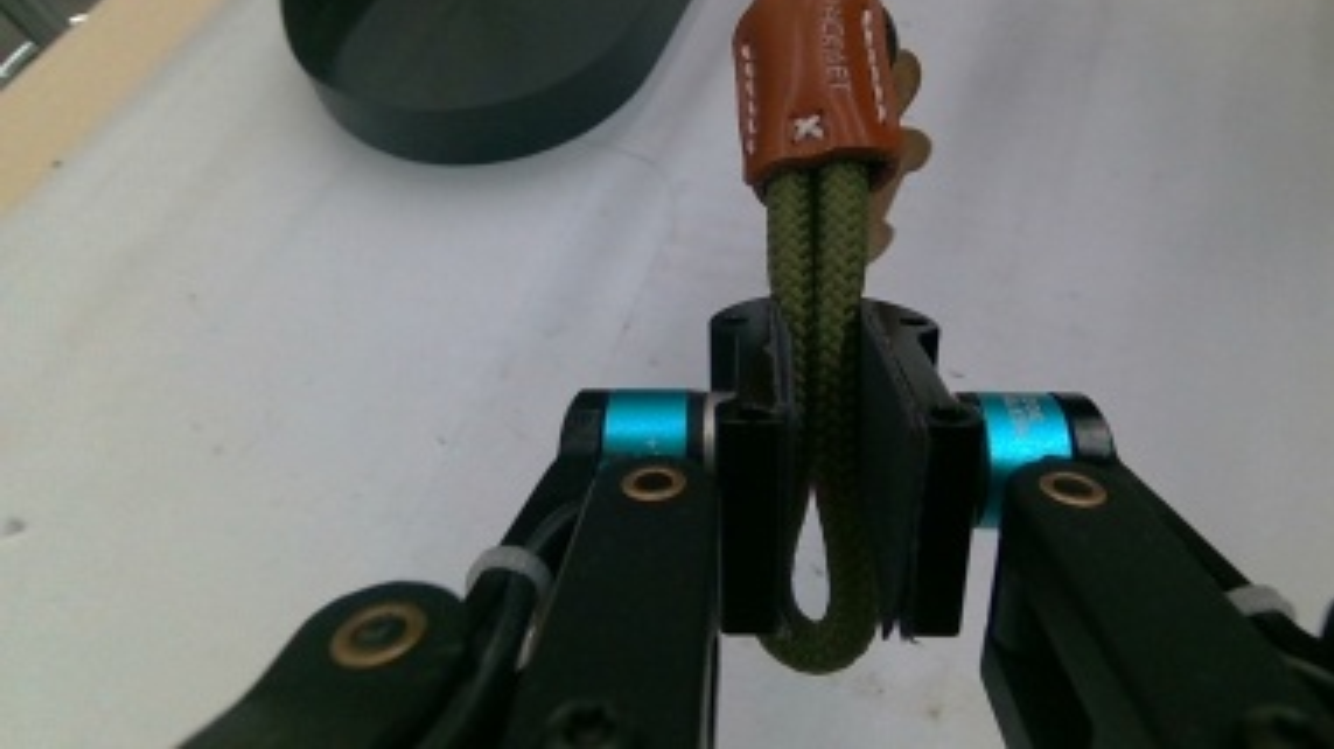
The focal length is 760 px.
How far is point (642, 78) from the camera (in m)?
0.31
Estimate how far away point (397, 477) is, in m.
0.23
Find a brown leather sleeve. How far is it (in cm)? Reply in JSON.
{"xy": [817, 92], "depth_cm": 9.3}
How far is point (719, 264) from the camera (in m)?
0.27
